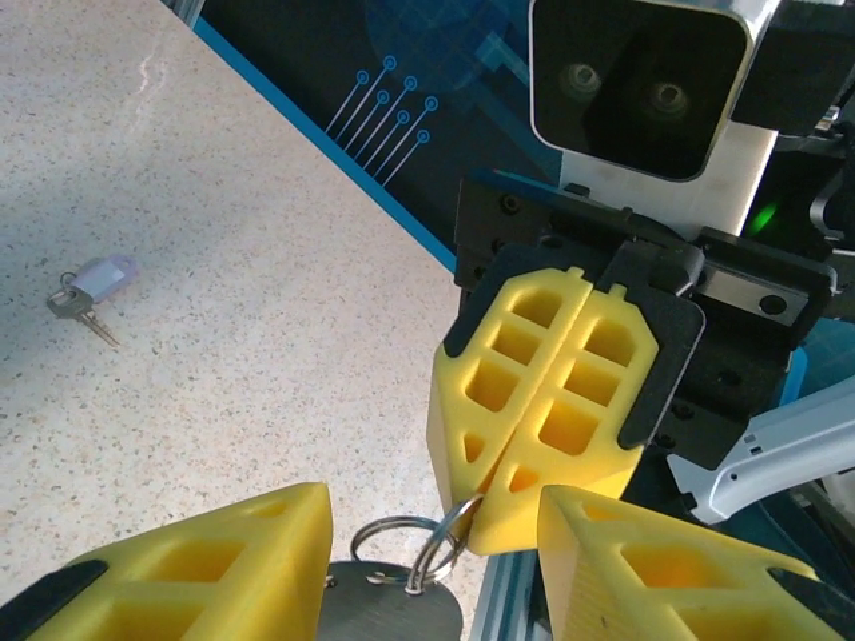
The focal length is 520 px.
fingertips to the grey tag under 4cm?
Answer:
yes
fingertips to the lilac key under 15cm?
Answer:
no
